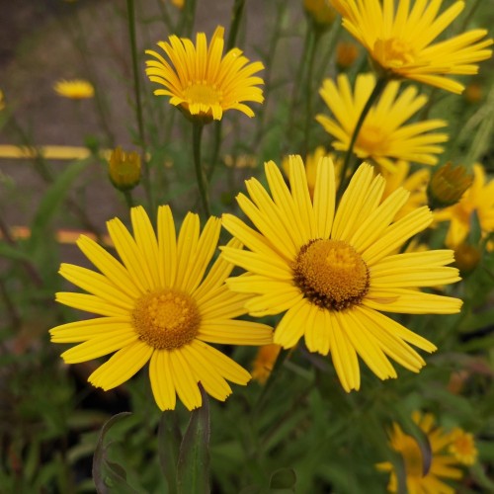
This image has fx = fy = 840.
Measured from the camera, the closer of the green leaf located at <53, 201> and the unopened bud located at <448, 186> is the unopened bud.
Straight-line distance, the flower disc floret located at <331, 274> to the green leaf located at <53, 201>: 0.115m.
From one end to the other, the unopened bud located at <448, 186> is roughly 0.012m.
